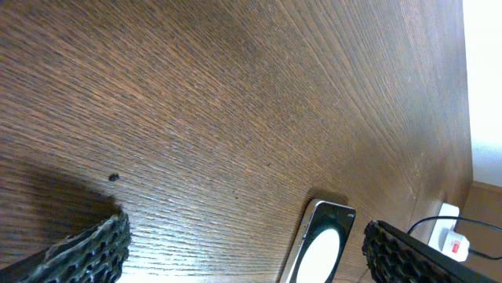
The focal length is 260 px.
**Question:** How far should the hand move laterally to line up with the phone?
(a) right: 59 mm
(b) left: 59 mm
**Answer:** a

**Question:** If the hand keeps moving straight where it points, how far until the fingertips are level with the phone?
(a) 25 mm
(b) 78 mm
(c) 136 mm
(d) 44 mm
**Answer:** b

